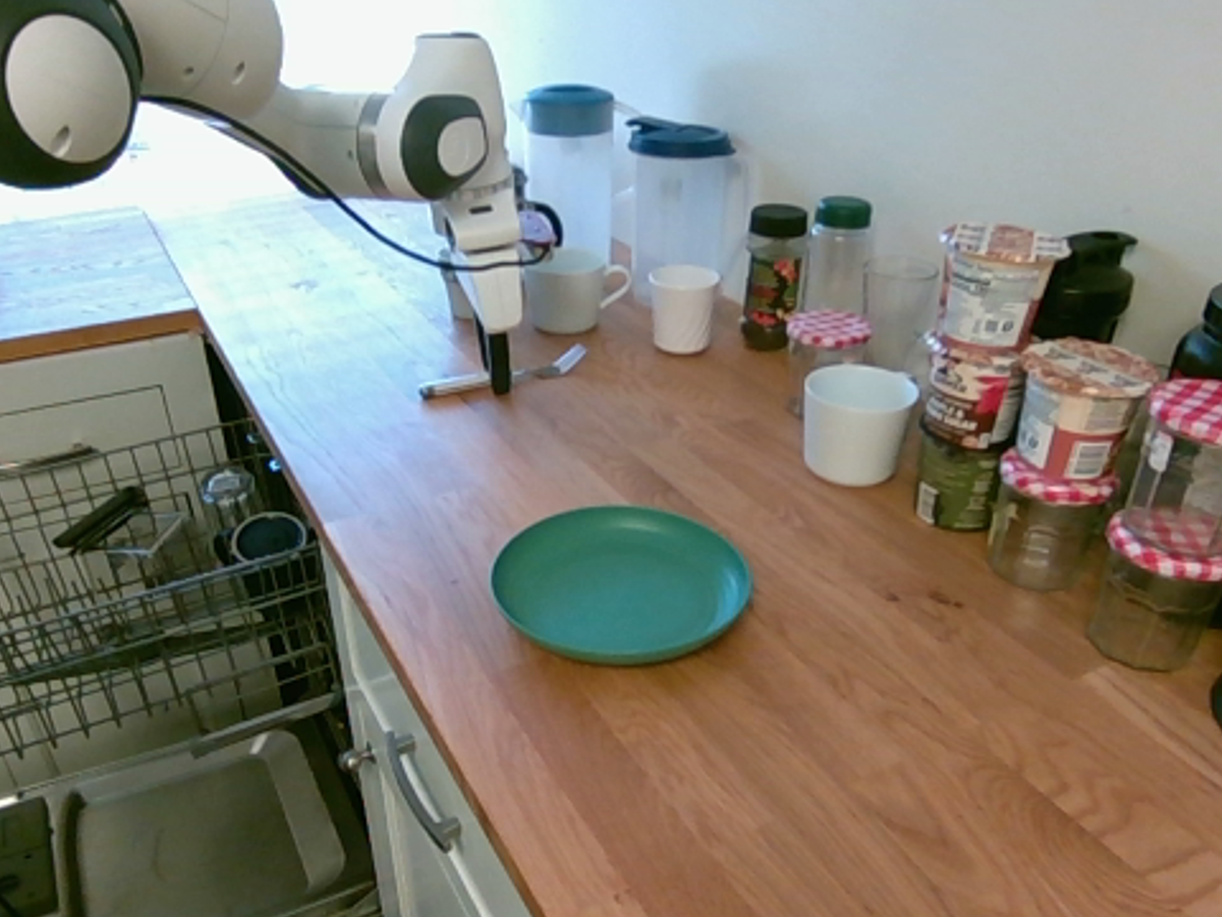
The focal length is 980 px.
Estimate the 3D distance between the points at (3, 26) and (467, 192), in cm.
49.7
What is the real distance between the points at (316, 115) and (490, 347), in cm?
27.0
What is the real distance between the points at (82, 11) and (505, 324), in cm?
48.8
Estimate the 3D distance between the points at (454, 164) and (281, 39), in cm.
21.0
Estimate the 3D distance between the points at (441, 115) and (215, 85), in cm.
23.3
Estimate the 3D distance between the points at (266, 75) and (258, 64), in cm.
1.1
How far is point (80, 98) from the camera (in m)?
0.49
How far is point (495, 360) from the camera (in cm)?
102.3
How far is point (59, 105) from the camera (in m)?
0.48
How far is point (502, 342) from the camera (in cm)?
101.1
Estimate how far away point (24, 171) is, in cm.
49.3
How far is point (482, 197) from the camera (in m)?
0.93
